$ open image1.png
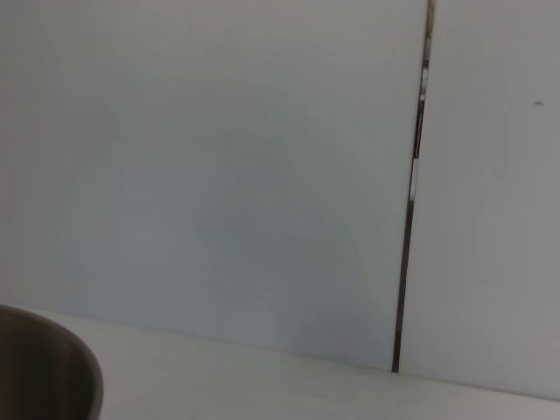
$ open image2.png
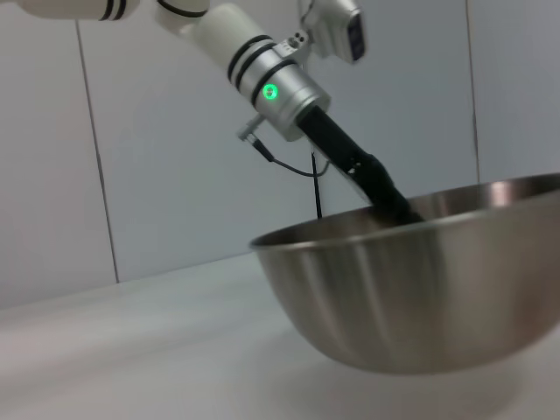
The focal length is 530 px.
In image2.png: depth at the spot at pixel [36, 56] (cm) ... 82.4
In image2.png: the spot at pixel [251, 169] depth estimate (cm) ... 98.4
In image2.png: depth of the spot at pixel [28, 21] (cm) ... 81.7
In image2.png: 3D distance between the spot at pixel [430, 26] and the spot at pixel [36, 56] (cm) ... 59.4
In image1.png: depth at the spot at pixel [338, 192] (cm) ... 41.8
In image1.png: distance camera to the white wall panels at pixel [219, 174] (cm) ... 44.5
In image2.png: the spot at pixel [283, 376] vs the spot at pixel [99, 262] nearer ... spot at pixel [283, 376]
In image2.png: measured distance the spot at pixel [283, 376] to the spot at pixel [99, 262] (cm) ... 53.6
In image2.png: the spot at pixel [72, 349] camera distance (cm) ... 58.5
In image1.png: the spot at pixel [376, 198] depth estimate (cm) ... 41.0
